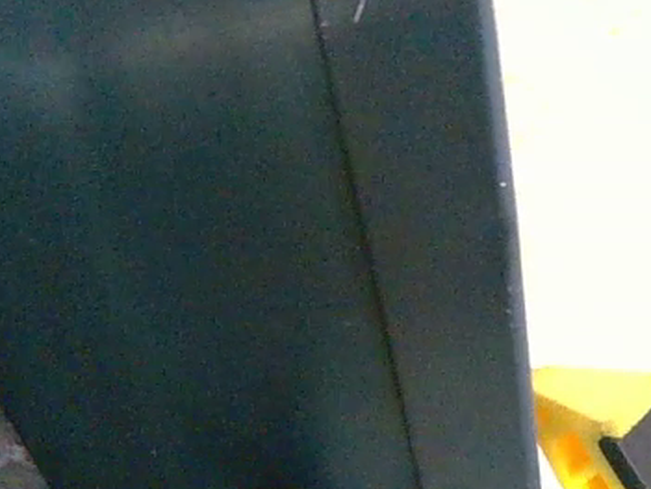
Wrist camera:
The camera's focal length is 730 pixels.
Is the distance from the camera to the tin at <156, 228> smaller than the distance from the camera to point <125, 486>?
A) No B) Yes
-> B
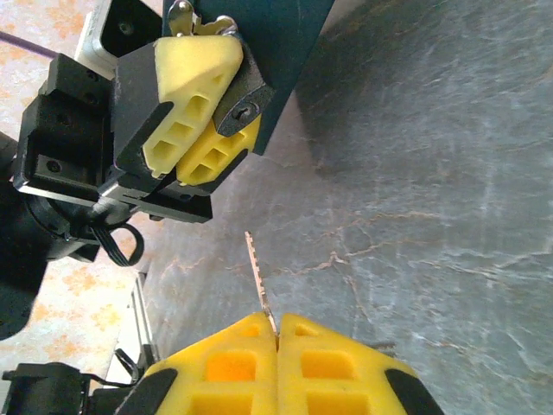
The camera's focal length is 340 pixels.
Is the distance from the camera to point <161, 322> smaller than the distance from the camera to the padlock at <197, 17>?
A) Yes B) No
-> B
